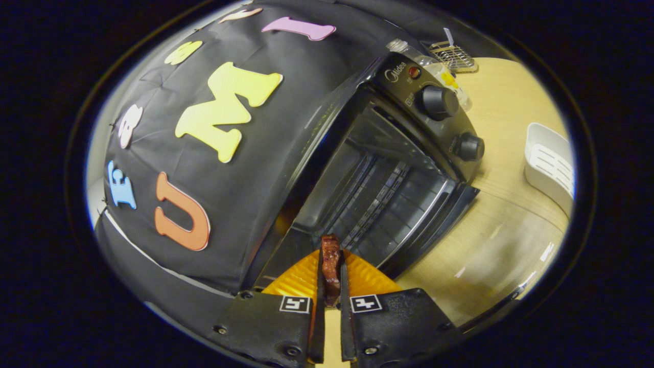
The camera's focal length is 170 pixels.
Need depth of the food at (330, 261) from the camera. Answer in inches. 4.2 in
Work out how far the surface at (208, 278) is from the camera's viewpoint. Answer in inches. 21.3 in
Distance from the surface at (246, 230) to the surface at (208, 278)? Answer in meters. 0.487 m
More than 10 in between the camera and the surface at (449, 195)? no
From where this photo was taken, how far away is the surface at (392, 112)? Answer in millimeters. 105 mm
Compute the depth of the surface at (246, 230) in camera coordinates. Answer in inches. 19.9 in
